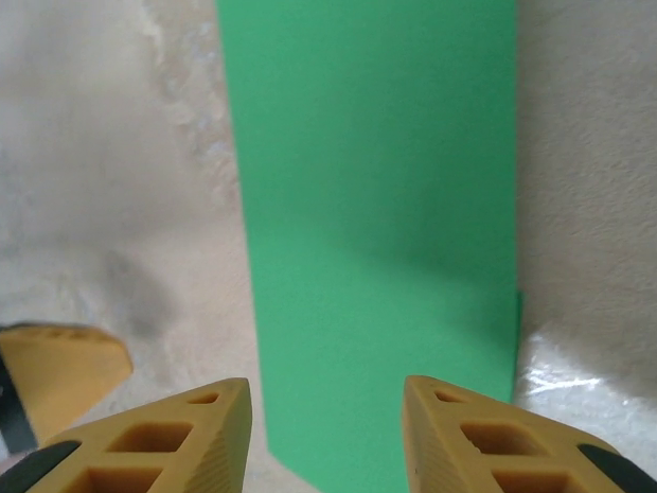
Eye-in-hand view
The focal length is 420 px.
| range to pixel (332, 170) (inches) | 5.2 |
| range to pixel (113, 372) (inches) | 7.7 |
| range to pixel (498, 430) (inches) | 2.8 |
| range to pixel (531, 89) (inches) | 3.6 |
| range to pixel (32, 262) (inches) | 14.1 |
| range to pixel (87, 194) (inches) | 9.9 |
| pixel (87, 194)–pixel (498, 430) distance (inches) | 10.3 |
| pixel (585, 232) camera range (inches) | 3.6 |
